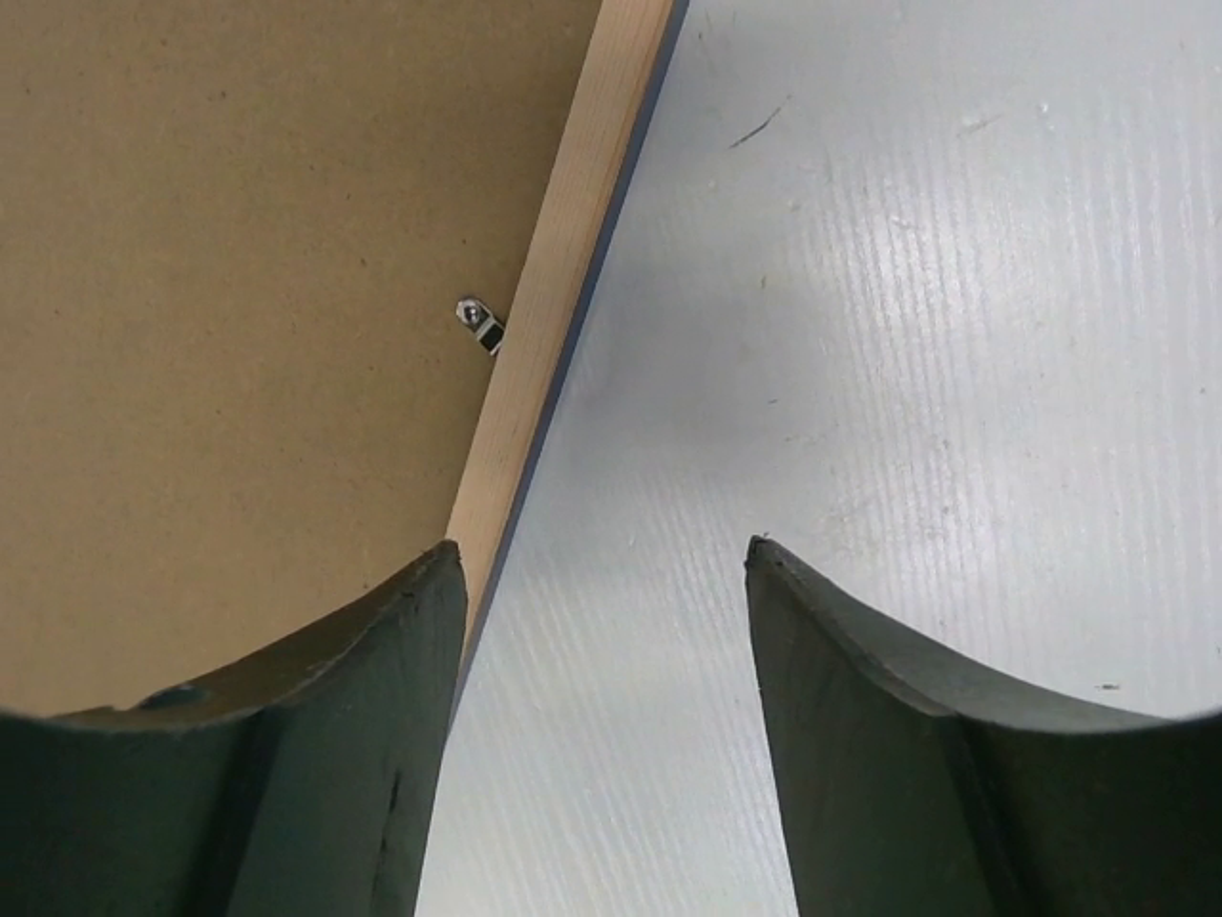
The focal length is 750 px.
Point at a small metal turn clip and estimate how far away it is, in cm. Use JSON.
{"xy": [480, 321], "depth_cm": 20.0}
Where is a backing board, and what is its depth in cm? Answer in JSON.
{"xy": [231, 287], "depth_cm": 21.1}
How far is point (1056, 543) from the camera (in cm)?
19.2
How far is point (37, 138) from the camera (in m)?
0.208
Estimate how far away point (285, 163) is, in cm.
19.8
